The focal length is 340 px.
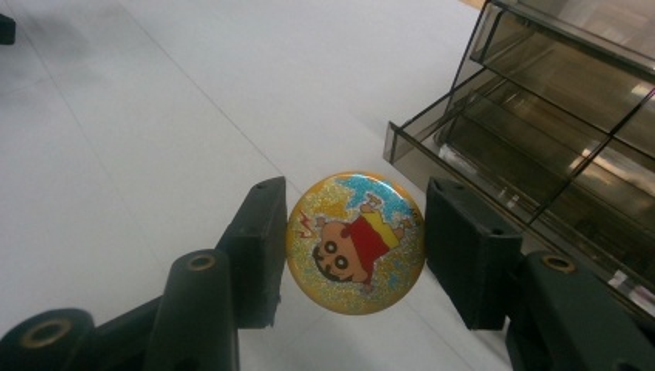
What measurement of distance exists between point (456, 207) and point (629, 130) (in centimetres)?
13.1

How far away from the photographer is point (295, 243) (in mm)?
87

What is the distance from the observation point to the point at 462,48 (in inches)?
12.89

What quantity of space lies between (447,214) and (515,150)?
0.16 metres

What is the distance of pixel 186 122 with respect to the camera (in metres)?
0.26

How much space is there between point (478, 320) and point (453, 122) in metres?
0.17

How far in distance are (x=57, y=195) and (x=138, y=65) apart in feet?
0.46

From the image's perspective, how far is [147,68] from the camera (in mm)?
296

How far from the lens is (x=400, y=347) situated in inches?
6.56

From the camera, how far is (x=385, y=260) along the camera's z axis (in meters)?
0.08

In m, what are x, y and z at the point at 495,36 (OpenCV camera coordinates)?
(0.088, -0.078, 0.174)

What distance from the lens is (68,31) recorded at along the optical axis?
0.32 metres

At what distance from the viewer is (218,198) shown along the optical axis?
0.22 m

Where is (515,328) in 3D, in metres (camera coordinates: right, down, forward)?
(0.039, 0.029, 0.068)

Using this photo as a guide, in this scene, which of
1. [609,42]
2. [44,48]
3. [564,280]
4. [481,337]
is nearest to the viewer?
[564,280]

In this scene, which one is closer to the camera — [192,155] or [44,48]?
[192,155]

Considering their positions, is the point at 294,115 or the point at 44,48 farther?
the point at 44,48

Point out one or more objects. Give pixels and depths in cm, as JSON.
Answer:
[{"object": "round yellow badge", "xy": [356, 245], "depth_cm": 8.4}]
